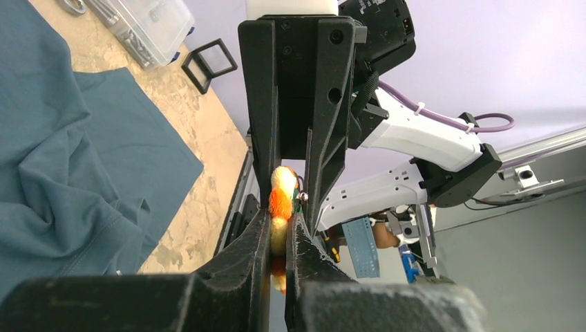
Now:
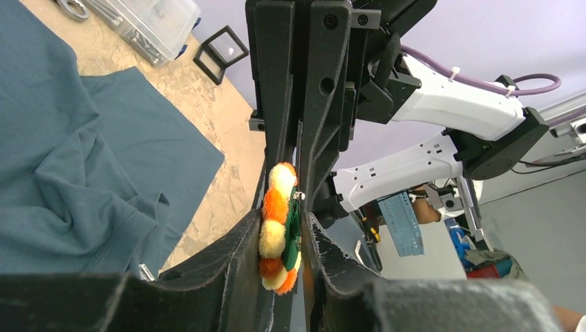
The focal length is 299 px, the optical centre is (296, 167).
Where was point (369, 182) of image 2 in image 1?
[340, 204]
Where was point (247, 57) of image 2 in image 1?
[236, 70]
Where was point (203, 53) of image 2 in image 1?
[192, 61]
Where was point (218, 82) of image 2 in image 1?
[203, 92]
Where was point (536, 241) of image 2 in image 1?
[477, 270]
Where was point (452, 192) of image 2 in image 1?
[410, 220]
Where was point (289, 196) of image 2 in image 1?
moved
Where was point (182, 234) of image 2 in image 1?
[158, 242]
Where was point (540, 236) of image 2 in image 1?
[481, 266]
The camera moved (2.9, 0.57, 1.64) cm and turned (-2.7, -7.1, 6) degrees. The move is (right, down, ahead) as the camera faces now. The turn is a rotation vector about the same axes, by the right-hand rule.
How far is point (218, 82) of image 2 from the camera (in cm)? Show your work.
In image 1: (203, 92)
Lens distortion: small
Corrected for the turn = (203, 92) rotated by (2.7, 7.1, -6) degrees = (234, 88)
Disparity in x = 234 - 218 = 16 px
Pixels from centre = 234 - 296 = -62 px
Depth = (focal length · move right - pixels from centre · move ahead) / disparity = (299 · 2.9 - (-62) · 1.64) / 16 = (867.1 - (-101.68)) / 16 = 968.78 / 16 = 60.5 cm
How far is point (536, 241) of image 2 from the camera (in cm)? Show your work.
In image 1: (477, 270)
Lens distortion: small
Corrected for the turn = (477, 270) rotated by (2.7, 7.1, -6) degrees = (539, 240)
Disparity in x = 539 - 536 = 3 px, too small to triangulate
Depth ≈ 254.9 cm
